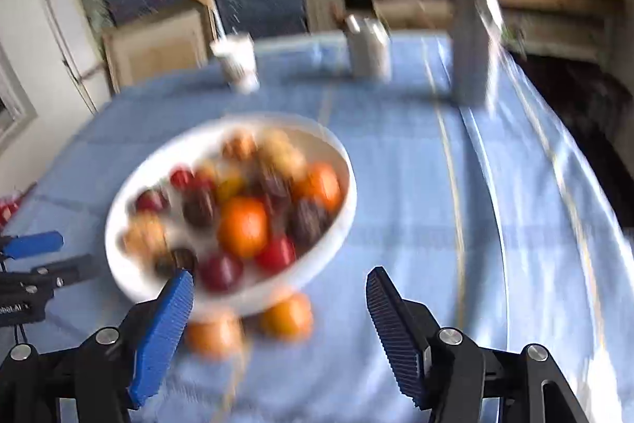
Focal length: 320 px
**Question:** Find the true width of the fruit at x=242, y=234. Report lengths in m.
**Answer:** Approximately 0.040 m.

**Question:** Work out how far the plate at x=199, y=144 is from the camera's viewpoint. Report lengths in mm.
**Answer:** 394 mm from the camera.

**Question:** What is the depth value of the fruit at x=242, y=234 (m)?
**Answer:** The fruit at x=242, y=234 sits about 0.250 m away.

